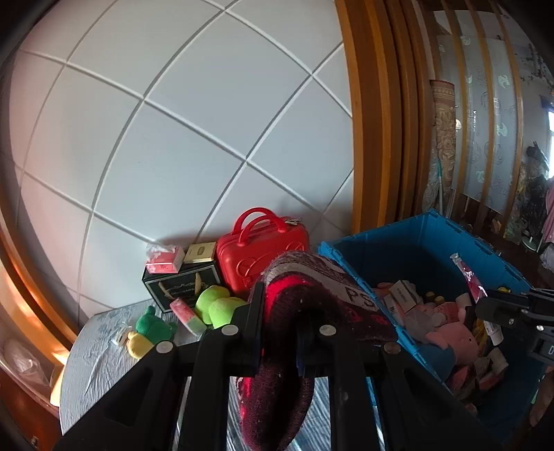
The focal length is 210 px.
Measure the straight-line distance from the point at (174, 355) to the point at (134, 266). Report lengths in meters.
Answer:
0.83 meters
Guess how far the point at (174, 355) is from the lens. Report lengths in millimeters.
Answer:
64 millimeters
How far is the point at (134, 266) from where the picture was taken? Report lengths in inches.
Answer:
28 inches
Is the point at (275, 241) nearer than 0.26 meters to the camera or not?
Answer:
no
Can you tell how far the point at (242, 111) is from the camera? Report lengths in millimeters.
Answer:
620 millimeters
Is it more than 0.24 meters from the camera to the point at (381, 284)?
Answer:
yes
